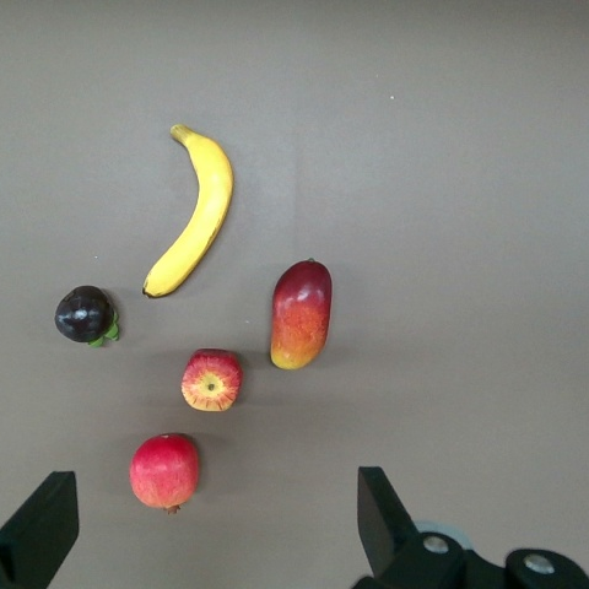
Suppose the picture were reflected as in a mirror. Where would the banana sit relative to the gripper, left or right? right
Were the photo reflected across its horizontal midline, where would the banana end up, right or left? left
